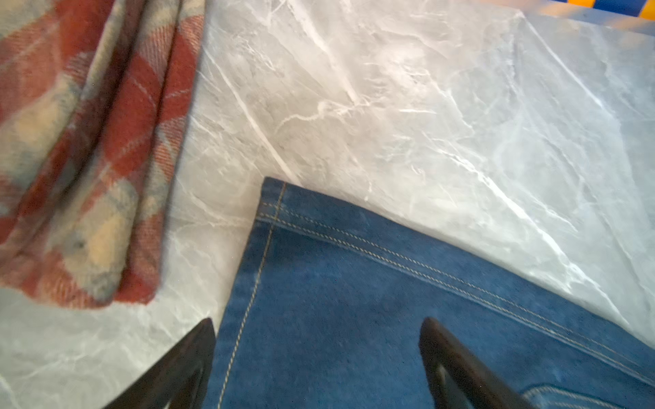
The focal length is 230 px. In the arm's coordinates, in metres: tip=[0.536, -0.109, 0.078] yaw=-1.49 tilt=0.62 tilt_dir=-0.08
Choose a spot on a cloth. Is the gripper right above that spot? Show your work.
Cloth: pixel (99, 61)
Spot straight below the gripper: (307, 297)
Offset right in the image ≈ -0.105 m
Offset up in the image ≈ 0.115 m
Image right, in the arm's axes = (cos(yaw), sin(yaw)) = (cos(-1.49), sin(-1.49)) = (0.081, -0.997)
Image up, in the arm's axes = (-sin(yaw), cos(yaw)) = (0.997, 0.081)
Move = offset right * image right + offset up * image up = -0.105 * (0.081, -0.997) + 0.115 * (0.997, 0.081) = (0.106, 0.114) m
Goal = tip + move = (0.536, -0.109) + (0.106, 0.114) = (0.642, 0.005) m
Length of the move = sqrt(0.106^2 + 0.114^2) = 0.156 m
Lined up (within 0.02 m)? 0.156 >= 0.02, so no
